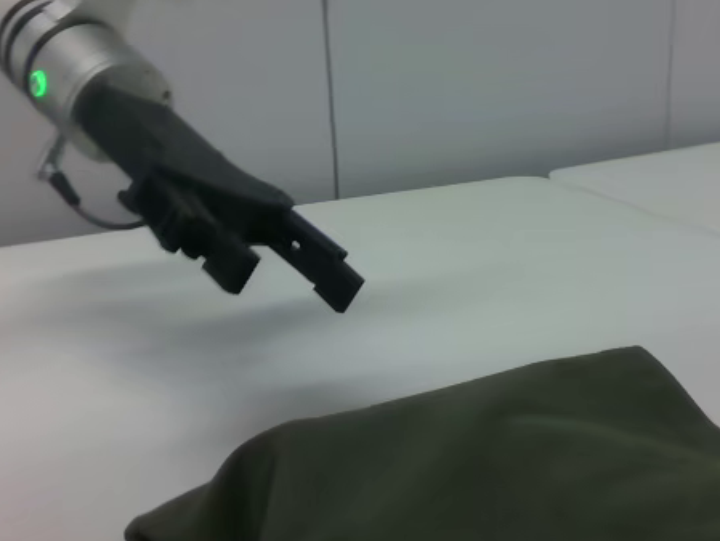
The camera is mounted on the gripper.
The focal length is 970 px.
From the lens, pixel column 412, row 20 is about 37.3 inches away.
Pixel column 129, row 326 sits 25.0 inches from the camera.
From the lens, pixel column 93, row 386 is about 21.6 inches away.
Measured from the camera, pixel column 377, row 65 is 37.4 inches away.
Pixel column 226, row 138 has a depth from the camera of 36.3 inches.
Seen from the camera, pixel column 151, row 169 lies at a depth of 19.8 inches.
